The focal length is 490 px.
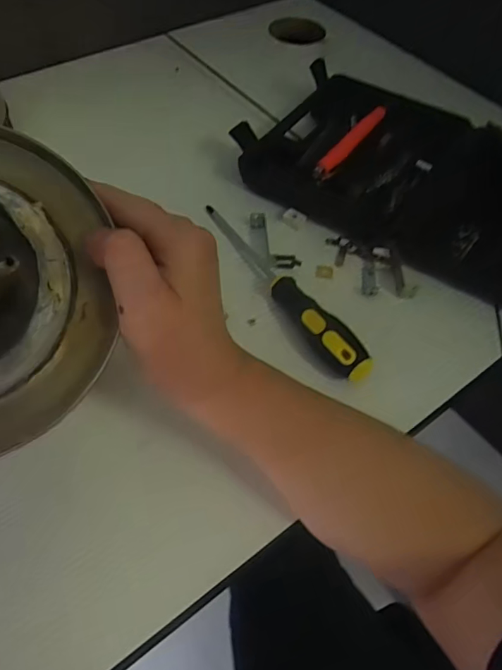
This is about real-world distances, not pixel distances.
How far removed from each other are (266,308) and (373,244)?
0.401ft

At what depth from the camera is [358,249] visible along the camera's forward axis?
0.45 m

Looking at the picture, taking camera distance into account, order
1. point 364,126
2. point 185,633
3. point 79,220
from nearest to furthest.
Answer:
point 79,220 → point 364,126 → point 185,633

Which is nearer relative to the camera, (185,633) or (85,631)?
(85,631)

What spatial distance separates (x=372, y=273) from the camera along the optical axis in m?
0.43

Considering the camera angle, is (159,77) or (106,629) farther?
(159,77)

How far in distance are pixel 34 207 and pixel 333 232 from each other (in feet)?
0.98

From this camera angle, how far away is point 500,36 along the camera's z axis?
1.734ft

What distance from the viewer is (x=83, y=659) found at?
30.6cm

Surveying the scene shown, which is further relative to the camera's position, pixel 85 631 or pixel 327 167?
pixel 327 167

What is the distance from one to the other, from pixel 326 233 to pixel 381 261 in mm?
60

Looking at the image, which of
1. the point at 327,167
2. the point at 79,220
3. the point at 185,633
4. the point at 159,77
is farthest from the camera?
the point at 185,633

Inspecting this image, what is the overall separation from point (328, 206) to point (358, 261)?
0.225 ft

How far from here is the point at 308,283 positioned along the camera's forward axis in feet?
1.42

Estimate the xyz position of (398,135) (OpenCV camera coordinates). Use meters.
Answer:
(0.158, -0.215, 0.531)

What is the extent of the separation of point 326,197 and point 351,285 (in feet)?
0.33

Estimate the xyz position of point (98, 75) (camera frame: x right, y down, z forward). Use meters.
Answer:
(-0.187, -0.318, 0.606)

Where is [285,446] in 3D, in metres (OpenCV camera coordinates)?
(0.020, 0.066, 0.295)

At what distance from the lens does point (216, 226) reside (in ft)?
1.51

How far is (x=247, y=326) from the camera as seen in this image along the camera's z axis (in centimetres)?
40.1

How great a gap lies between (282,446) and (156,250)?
0.14 m

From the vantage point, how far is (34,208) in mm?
224

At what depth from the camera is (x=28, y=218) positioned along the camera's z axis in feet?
0.73
